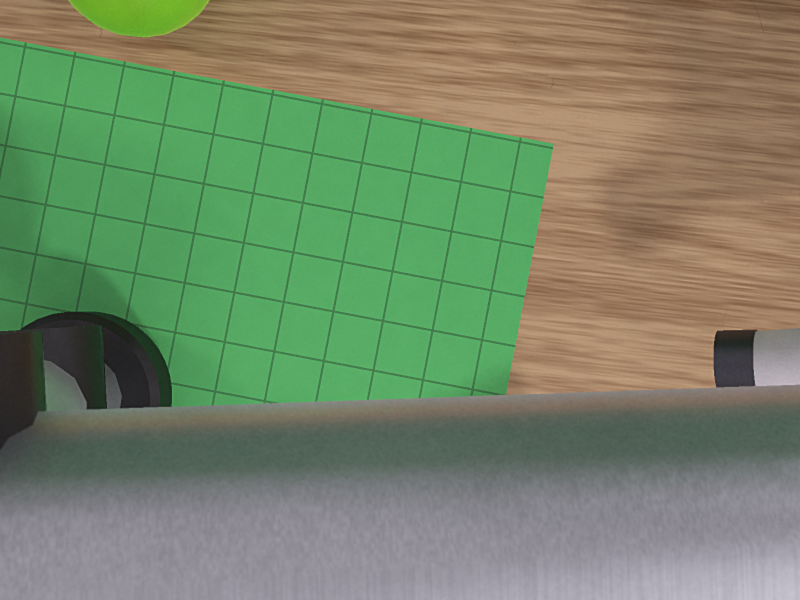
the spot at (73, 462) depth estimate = 0.13m
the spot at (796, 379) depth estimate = 0.43m
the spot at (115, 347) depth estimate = 0.50m
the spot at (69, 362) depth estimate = 0.42m
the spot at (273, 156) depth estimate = 0.53m
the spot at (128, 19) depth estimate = 0.48m
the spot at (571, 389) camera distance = 0.53m
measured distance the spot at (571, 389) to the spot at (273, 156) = 0.20m
